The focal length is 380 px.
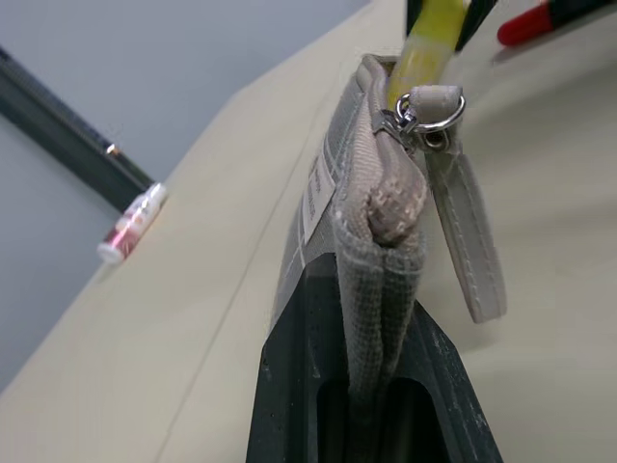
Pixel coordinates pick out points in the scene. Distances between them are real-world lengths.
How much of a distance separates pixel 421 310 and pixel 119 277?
0.495m

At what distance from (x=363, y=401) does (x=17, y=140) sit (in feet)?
3.258

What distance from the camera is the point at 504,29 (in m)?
0.265

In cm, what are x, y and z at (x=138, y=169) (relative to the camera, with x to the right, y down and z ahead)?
(-40.6, -15.4, 90.3)

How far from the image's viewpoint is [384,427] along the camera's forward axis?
63 millimetres

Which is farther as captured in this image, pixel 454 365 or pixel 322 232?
pixel 322 232

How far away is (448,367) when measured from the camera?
0.204 ft

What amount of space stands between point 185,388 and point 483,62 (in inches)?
12.38

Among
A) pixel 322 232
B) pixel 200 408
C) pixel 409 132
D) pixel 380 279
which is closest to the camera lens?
pixel 380 279

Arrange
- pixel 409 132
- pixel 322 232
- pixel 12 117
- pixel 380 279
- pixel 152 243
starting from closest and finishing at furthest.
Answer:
pixel 380 279 < pixel 409 132 < pixel 322 232 < pixel 152 243 < pixel 12 117

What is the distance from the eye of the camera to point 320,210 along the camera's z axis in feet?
0.385

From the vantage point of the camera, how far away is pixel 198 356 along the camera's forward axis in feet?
0.847

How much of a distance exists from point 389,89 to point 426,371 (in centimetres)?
6.5

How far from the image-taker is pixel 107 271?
1.759 ft

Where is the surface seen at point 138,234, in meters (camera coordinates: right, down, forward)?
(-0.241, 0.002, 0.536)

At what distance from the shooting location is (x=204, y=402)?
8.76 inches

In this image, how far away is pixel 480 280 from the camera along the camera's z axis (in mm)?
104

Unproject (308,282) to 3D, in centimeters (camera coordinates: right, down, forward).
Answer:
(0.0, 0.9, 7.2)

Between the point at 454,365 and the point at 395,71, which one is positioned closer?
the point at 454,365

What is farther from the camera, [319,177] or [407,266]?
[319,177]

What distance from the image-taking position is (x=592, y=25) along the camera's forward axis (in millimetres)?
230

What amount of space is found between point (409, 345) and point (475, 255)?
47 millimetres

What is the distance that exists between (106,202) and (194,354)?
804 mm
